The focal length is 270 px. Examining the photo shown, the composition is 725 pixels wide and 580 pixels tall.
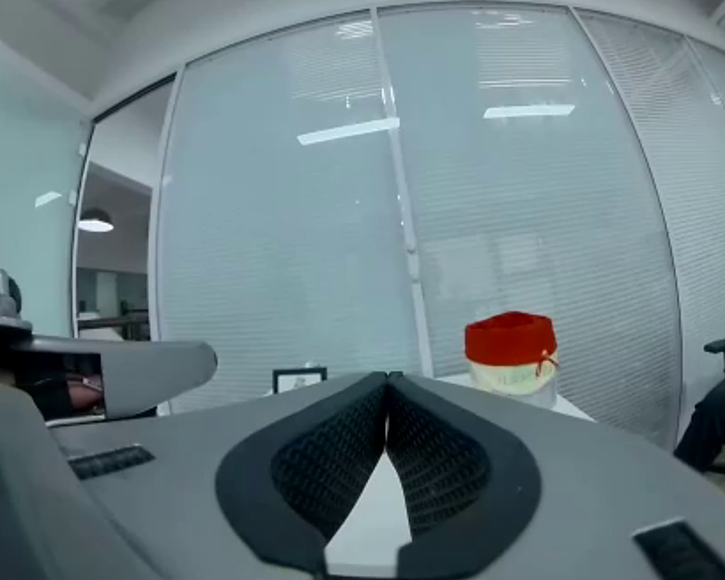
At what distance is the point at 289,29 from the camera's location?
90.1 cm

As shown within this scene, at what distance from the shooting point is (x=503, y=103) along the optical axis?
75.1 cm

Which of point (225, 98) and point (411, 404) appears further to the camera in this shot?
point (225, 98)

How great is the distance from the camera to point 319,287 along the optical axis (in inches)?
34.65

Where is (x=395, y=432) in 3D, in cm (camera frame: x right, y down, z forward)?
(1.2, 5.7, 10.2)

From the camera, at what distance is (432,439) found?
0.258 ft

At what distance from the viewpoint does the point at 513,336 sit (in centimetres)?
40.6

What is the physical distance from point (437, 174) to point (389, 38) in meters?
0.698

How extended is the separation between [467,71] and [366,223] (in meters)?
0.743

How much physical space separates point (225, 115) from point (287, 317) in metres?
0.903

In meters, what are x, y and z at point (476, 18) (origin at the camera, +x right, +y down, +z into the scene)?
(0.495, -1.203, 0.746)

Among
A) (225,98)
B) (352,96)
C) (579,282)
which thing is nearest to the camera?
(579,282)

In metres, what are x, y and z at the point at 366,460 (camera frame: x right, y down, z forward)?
(0.001, 0.066, 0.098)

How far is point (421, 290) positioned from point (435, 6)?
1309 mm

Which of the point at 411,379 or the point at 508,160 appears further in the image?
the point at 508,160

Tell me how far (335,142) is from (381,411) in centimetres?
96.2

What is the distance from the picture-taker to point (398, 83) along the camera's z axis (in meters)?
0.820

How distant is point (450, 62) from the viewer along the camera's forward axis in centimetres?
78.0

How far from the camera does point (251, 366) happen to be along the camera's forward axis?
3.041 feet

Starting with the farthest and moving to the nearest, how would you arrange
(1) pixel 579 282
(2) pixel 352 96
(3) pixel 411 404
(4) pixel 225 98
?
(4) pixel 225 98, (2) pixel 352 96, (1) pixel 579 282, (3) pixel 411 404

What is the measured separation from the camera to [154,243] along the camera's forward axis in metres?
0.995

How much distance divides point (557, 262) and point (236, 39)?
5.806 feet

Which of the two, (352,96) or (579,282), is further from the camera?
(352,96)
